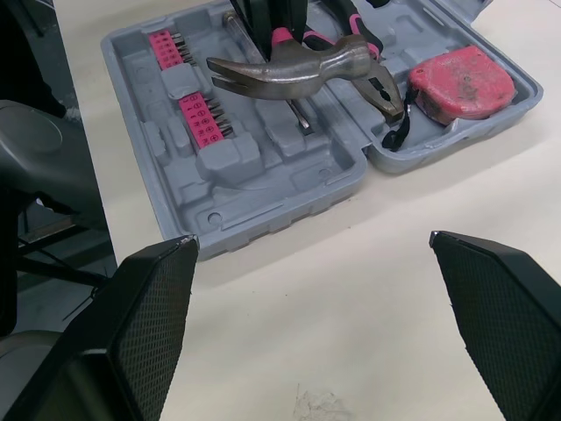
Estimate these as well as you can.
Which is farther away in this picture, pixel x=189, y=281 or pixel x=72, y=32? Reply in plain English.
The more distant is pixel x=72, y=32.

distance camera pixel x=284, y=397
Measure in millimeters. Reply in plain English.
It's roughly 164 millimeters from the lens.

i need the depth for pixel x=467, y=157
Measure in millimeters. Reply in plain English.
Looks like 231 millimeters.

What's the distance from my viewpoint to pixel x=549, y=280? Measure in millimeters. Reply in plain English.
Approximately 67 millimeters.

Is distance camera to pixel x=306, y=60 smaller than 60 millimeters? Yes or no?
No

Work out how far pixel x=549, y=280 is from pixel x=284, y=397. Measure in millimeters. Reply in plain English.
It's about 134 millimeters.

